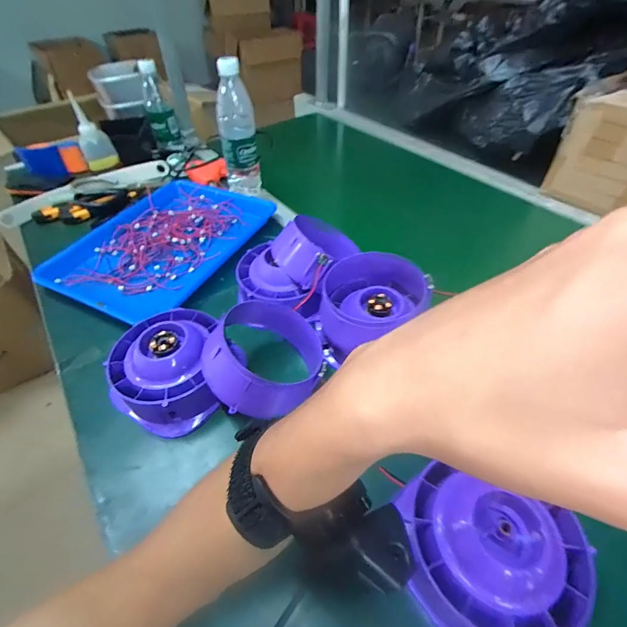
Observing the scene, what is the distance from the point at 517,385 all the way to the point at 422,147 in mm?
896

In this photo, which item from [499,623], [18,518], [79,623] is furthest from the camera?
[18,518]

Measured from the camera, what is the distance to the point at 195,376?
372 millimetres

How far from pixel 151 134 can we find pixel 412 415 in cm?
93.5

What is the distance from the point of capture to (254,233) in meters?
0.613

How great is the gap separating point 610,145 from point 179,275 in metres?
0.727

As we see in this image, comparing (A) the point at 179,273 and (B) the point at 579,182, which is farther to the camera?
(B) the point at 579,182

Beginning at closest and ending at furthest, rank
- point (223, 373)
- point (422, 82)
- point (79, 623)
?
point (79, 623) < point (223, 373) < point (422, 82)

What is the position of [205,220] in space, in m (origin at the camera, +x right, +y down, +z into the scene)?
(-0.194, -0.167, 0.626)

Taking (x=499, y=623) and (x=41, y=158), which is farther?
(x=41, y=158)

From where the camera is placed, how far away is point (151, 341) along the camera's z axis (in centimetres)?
37.6

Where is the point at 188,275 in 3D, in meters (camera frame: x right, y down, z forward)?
(-0.194, -0.059, 0.544)

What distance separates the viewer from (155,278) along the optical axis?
0.534m

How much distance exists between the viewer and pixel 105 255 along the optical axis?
0.586 meters

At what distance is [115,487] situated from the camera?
1.100 ft

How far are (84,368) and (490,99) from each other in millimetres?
872

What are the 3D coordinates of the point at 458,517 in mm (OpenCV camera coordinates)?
(114, 160, 274)

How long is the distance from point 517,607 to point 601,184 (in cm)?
67.5

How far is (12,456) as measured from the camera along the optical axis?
1.253 metres

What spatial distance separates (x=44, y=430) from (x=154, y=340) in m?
1.312

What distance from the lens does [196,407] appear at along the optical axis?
38.5 centimetres

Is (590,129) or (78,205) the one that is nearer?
(590,129)

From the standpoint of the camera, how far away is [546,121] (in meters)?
0.615
